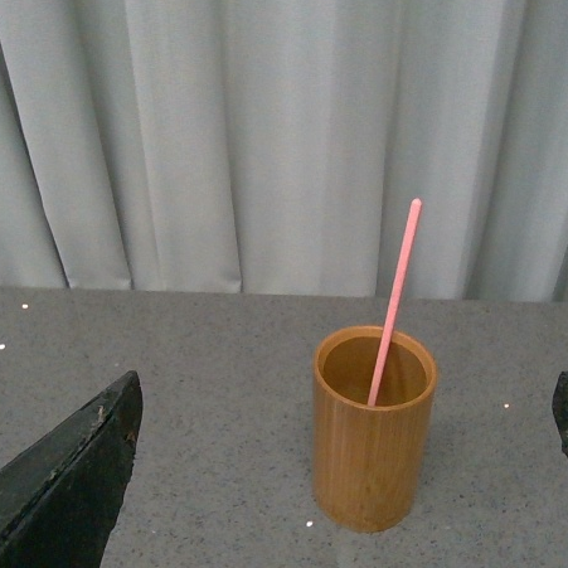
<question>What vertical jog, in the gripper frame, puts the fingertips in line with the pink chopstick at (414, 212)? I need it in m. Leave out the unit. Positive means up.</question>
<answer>-0.069</answer>
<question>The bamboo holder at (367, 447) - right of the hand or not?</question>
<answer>yep</answer>
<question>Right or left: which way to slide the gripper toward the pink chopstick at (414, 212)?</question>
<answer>right</answer>
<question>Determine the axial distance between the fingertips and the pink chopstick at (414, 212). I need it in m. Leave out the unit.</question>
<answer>0.247</answer>
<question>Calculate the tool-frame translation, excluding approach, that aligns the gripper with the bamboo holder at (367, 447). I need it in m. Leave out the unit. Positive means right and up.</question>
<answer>[0.036, -0.186]</answer>
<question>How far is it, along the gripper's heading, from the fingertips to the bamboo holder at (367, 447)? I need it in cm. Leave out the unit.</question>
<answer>14.3</answer>
